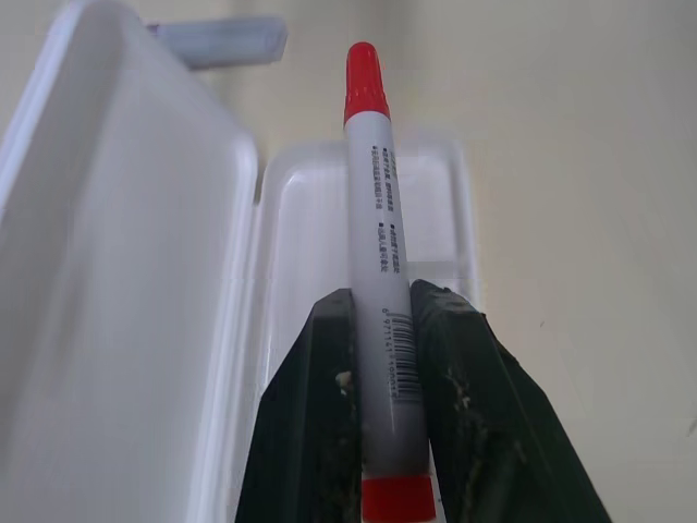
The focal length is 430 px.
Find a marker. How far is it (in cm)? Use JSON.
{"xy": [398, 495], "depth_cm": 7.4}
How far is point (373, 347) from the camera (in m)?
0.085
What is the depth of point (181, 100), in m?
0.157
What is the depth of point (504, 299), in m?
0.167
